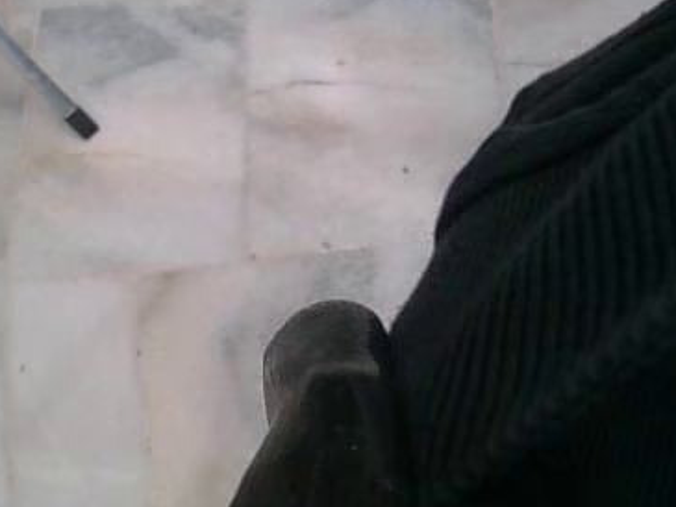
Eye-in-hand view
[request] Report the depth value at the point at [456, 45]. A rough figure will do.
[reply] 794mm
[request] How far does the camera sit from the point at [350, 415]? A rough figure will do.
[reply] 63mm
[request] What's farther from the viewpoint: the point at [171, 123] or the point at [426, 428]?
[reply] the point at [171, 123]
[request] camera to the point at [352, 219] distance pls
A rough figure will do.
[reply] 745mm
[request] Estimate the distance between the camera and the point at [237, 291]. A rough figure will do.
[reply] 736mm
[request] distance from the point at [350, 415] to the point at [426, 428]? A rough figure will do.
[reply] 7mm
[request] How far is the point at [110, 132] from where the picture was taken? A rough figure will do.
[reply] 813mm
